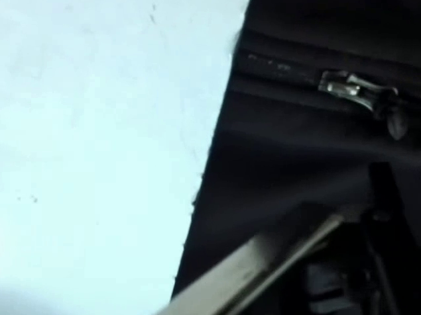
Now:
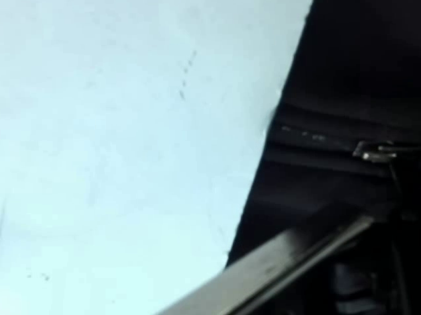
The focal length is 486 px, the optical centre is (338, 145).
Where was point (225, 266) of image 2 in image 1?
[200, 192]
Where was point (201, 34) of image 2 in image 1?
out of view
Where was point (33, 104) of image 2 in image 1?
[15, 29]
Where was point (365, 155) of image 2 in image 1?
[330, 87]
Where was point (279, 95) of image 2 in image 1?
[242, 19]
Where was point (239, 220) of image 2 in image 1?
[211, 144]
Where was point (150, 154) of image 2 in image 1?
[125, 78]
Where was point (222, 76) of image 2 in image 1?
[188, 0]
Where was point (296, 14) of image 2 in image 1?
out of view
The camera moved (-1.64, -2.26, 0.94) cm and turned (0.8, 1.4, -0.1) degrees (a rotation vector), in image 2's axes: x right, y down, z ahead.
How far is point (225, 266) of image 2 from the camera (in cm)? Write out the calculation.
Same point in image 1: (200, 192)
Lens distortion: small
Corrected for the turn = (200, 192) rotated by (-0.8, -1.4, 0.1) degrees = (187, 199)
Disparity in y = 199 - 266 = -67 px
Pixels from centre = 199 - 145 = 54 px
Depth = (focal length · move down - pixels from centre · move ahead) / disparity = (486 · (-2.26) - 54 · 0.94) / (-67) = (-1098.36 - 50.76) / (-67) = -1149.12 / (-67) = 17.2 cm
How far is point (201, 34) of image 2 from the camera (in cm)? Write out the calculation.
Same point in image 1: out of view, so can't triangulate
Depth by eye ≈ 13.5 cm
